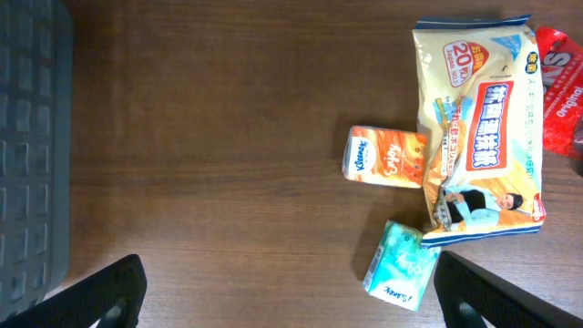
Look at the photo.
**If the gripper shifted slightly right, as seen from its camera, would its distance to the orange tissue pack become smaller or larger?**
smaller

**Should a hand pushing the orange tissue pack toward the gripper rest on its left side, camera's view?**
no

